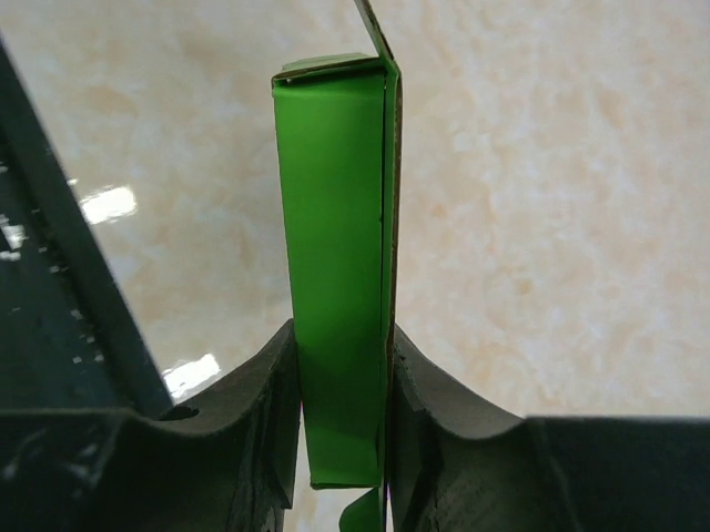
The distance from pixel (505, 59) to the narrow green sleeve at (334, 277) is 32cm.
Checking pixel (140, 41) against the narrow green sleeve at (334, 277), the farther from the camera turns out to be pixel (140, 41).
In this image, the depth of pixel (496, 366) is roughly 35cm.
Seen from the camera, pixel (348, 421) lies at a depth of 13cm.
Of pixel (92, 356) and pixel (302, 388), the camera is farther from pixel (92, 356).
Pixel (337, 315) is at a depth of 11cm.
